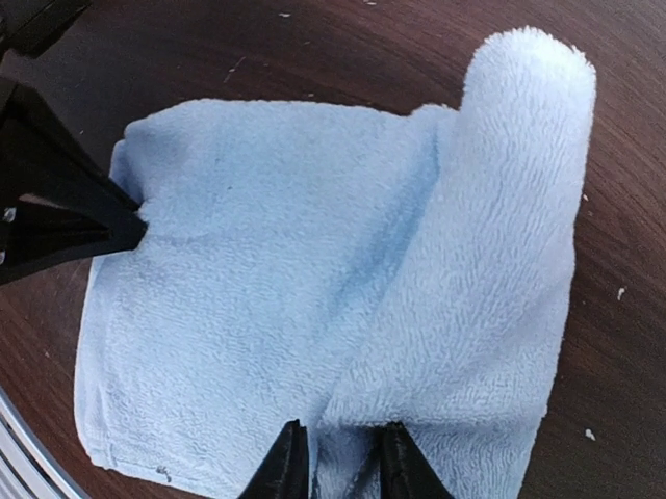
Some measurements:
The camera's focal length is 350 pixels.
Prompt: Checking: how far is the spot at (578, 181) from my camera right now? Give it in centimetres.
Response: Around 7.8 centimetres.

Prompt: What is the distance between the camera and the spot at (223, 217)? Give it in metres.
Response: Close to 0.130 metres.

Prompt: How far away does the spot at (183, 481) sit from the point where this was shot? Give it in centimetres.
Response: 11.4 centimetres or so.

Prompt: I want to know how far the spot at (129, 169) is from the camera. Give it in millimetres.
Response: 136 millimetres from the camera.

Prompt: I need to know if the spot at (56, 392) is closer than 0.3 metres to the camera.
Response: Yes.

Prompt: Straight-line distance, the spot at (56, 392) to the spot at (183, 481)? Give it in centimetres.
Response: ~9.5 centimetres

